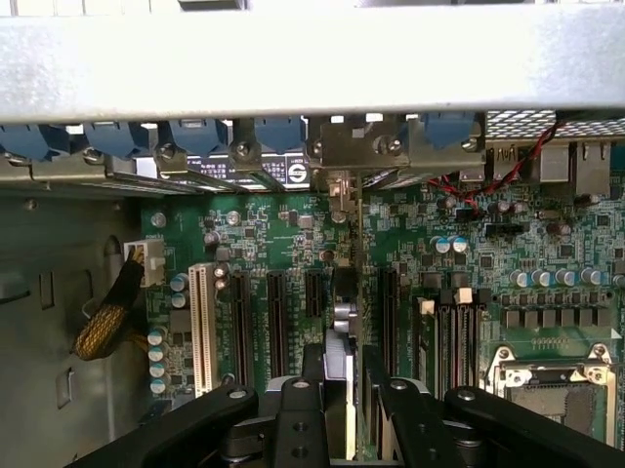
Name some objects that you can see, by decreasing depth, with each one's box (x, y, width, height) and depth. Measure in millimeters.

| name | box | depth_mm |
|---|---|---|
| green motherboard | [142, 174, 483, 274] | 217 |
| cylindrical capacitor | [146, 326, 21, 20] | 211 |
| cylindrical capacitor | [204, 231, 17, 16] | 211 |
| black expansion slot | [230, 271, 24, 116] | 211 |
| cylindrical capacitor | [171, 291, 17, 18] | 210 |
| cylindrical capacitor | [170, 273, 19, 19] | 210 |
| cylindrical capacitor | [510, 270, 18, 18] | 210 |
| black expansion slot | [267, 270, 21, 108] | 210 |
| cylindrical capacitor | [580, 267, 22, 19] | 209 |
| cylindrical capacitor | [555, 269, 20, 18] | 209 |
| black expansion slot | [379, 267, 20, 109] | 209 |
| black expansion slot | [305, 269, 19, 49] | 209 |
| cylindrical capacitor | [531, 269, 20, 19] | 208 |
| cylindrical capacitor | [437, 196, 20, 14] | 208 |
| cylindrical capacitor | [430, 236, 21, 18] | 208 |
| cylindrical capacitor | [214, 263, 15, 15] | 207 |
| cylindrical capacitor | [449, 236, 19, 18] | 207 |
| cylindrical capacitor | [488, 200, 23, 14] | 203 |
| white pci slot | [188, 263, 31, 135] | 203 |
| white power connector | [124, 239, 41, 49] | 200 |

